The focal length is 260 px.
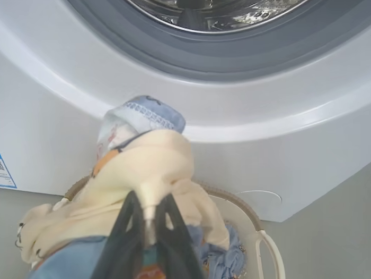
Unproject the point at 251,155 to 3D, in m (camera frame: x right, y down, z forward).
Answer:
(0.085, 0.022, 0.360)

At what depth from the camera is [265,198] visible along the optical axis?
1.525 ft

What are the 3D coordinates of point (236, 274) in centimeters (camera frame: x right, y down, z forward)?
(7.0, 18.7, 36.5)

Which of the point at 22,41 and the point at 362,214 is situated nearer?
the point at 22,41

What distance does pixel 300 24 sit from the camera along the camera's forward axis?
0.902ft

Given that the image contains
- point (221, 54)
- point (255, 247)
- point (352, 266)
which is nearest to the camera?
point (221, 54)

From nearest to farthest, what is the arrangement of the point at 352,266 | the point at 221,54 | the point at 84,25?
the point at 84,25 → the point at 221,54 → the point at 352,266

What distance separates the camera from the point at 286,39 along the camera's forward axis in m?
0.274

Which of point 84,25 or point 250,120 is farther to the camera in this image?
point 250,120

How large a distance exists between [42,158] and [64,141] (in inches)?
2.23

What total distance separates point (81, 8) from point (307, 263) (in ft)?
1.835

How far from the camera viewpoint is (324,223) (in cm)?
59.0

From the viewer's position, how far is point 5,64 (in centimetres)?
22.9

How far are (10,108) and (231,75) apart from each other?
240 mm

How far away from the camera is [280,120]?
324mm

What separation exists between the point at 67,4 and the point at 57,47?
0.044 metres

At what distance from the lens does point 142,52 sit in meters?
0.251

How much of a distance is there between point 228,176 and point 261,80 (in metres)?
0.164

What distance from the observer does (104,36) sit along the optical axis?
0.769ft

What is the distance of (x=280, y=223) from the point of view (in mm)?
556

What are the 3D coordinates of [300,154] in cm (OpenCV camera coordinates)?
(14.8, 2.0, 36.2)

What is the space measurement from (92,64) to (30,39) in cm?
5.8

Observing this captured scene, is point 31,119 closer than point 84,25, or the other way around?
point 84,25
